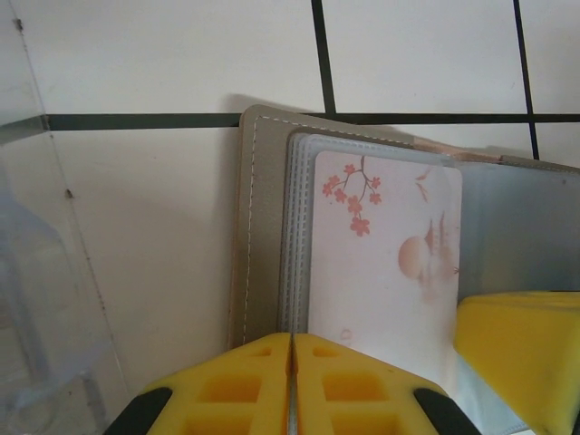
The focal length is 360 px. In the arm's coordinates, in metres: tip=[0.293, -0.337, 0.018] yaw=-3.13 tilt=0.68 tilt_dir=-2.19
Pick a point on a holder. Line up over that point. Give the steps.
Holder: at (262, 227)
Going straight down, the gripper lands at: (281, 342)
Error right in the picture: about -0.007 m
Error up in the picture: about 0.032 m
Picture right, in the arm's axes = (cos(yaw), sin(yaw)) = (cos(-3.13), sin(-3.13)) = (-1.000, -0.012)
Picture up, in the arm's axes = (-sin(yaw), cos(yaw)) = (0.012, -1.000)
Move = error right * picture right + error up * picture up = -0.007 * (-1.000, -0.012) + 0.032 * (0.012, -1.000) = (0.007, -0.032) m
New position = tip + move = (0.293, -0.337) + (0.007, -0.032) = (0.300, -0.369) m
Distance to move = sqrt(0.007^2 + (-0.032)^2) = 0.033 m
Lined up to begin with (within 0.02 m)? 0.033 >= 0.02, so no
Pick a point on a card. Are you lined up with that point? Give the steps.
Card: at (381, 264)
Going straight down, the gripper lands at: (281, 342)
Error right in the picture: about 0.026 m
Error up in the picture: about 0.022 m
Picture right, in the arm's axes = (cos(yaw), sin(yaw)) = (cos(-3.13), sin(-3.13)) = (-1.000, -0.012)
Picture up, in the arm's axes = (-sin(yaw), cos(yaw)) = (0.012, -1.000)
Move = error right * picture right + error up * picture up = 0.026 * (-1.000, -0.012) + 0.022 * (0.012, -1.000) = (-0.026, -0.022) m
New position = tip + move = (0.293, -0.337) + (-0.026, -0.022) = (0.267, -0.359) m
Distance to move = sqrt((-0.026)^2 + (-0.022)^2) = 0.034 m
Lined up (within 0.02 m)? 0.034 >= 0.02, so no
